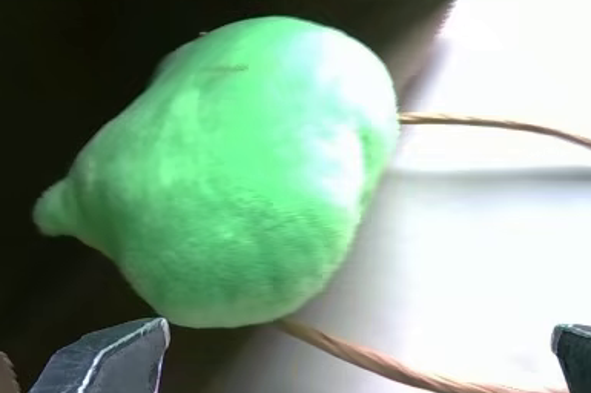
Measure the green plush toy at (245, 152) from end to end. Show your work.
True span ~ 8.4 cm
Edge pixels: (143, 297), (332, 29)
Span in the image = sqrt((332 - 143)**2 + (297 - 29)**2) = 328 px
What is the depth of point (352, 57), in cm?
15.5
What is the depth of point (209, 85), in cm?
14.8
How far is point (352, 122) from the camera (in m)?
0.147
